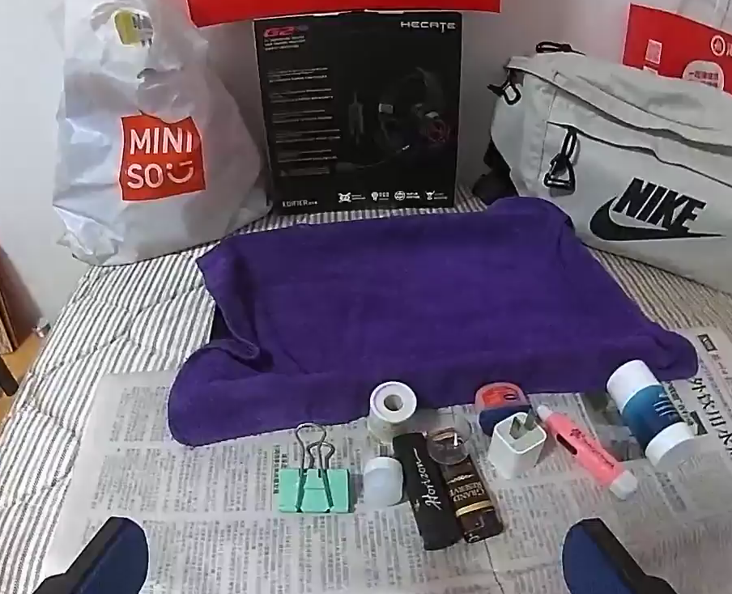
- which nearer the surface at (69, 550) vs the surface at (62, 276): the surface at (69, 550)
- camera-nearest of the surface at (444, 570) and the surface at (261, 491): the surface at (444, 570)
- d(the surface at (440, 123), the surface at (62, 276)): 0.61 metres
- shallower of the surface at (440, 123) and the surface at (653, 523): the surface at (653, 523)
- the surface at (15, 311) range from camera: 0.71 metres
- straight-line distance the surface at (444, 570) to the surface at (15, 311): 0.82 metres
